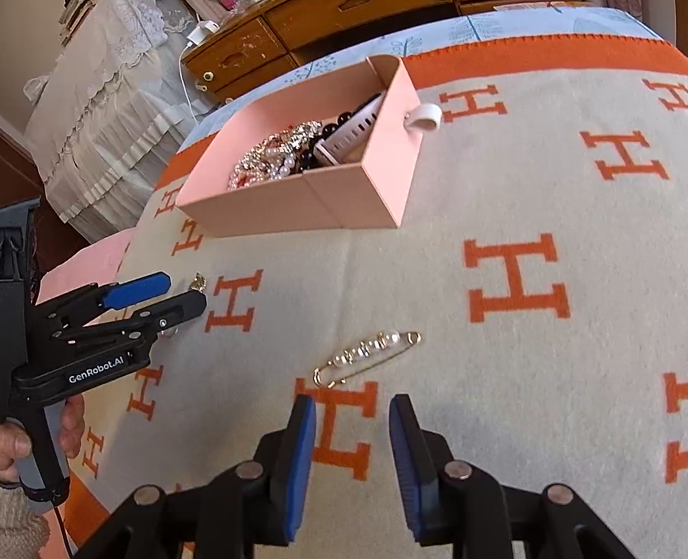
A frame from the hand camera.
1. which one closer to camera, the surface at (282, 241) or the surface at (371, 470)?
the surface at (371, 470)
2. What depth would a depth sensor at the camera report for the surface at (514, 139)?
approximately 183 millimetres
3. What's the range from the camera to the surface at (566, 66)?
approximately 196 millimetres
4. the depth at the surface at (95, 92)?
approximately 995 millimetres
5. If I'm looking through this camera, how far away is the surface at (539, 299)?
approximately 133 millimetres
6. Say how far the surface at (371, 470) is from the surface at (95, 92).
approximately 1619 millimetres
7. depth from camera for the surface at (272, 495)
approximately 69 millimetres
